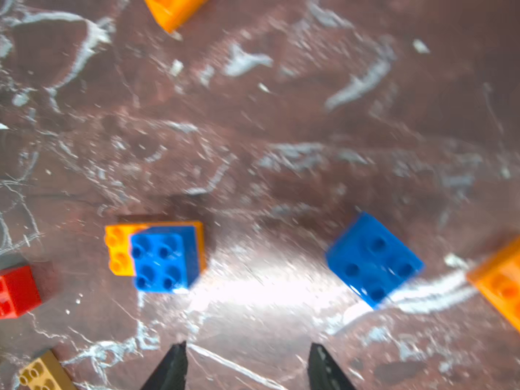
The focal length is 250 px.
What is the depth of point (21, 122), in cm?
17.3
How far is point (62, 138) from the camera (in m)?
0.168
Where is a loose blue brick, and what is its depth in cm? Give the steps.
Position in the image: (373, 260)
Edges: (350, 287), (395, 237)
Apparent span = √((395 - 350)² + (287 - 237)²) = 67 px
Physical span ≈ 3.1 cm
Distance = focal length × physical span / apparent span = 250 × 3.1 / 67 = 11.6 cm
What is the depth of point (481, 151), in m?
0.119
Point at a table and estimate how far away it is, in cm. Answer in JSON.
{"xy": [280, 152], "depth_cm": 13.9}
